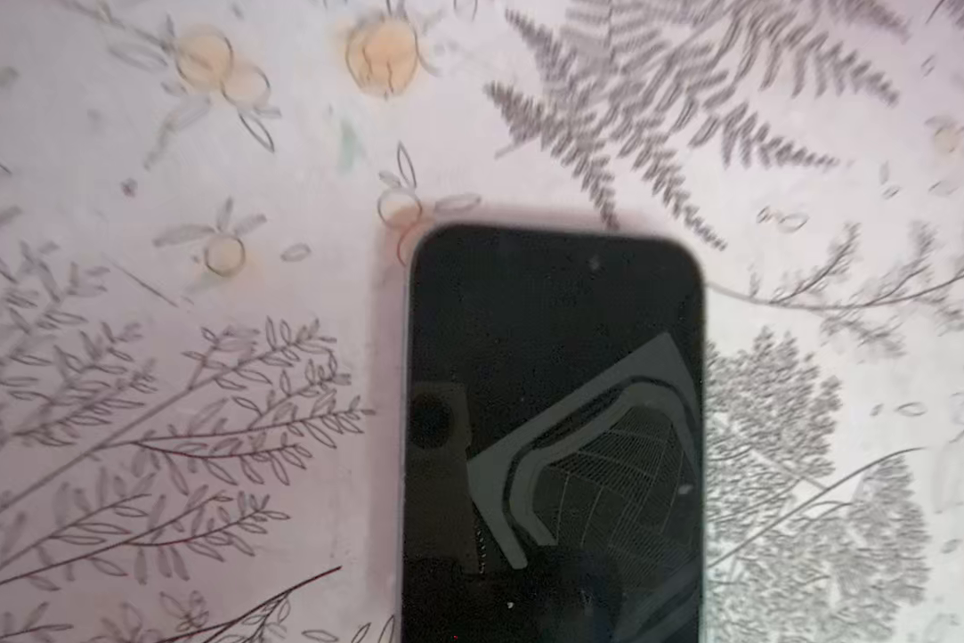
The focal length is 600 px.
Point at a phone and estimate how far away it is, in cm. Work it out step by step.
Location: (552, 519)
Edge pixels: (402, 558), (701, 560)
Apparent size = √((701 − 402)² + (560 − 558)²) = 299 px
True size ≈ 6.7 cm
Distance = focal length × true size ÷ apparent size = 600 × 6.7 ÷ 299 = 13.4 cm
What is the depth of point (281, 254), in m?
0.13
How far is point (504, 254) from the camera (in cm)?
13.3
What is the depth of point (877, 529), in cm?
15.4
